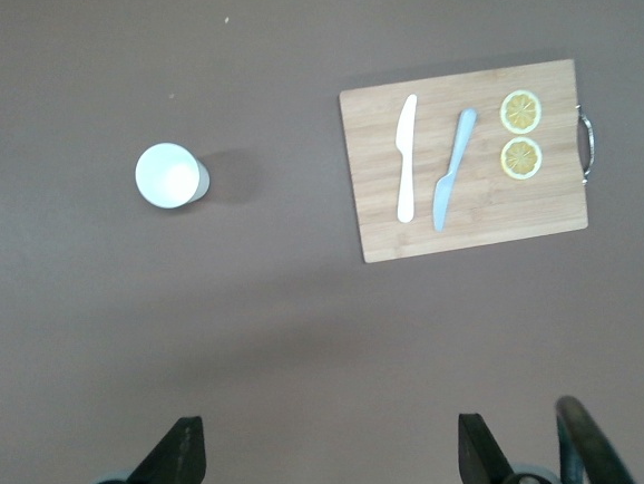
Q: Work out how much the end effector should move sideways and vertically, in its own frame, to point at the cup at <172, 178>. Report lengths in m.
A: Move the gripper 0.21 m left and 0.12 m up.
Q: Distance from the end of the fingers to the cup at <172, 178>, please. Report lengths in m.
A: I estimate 0.45 m.
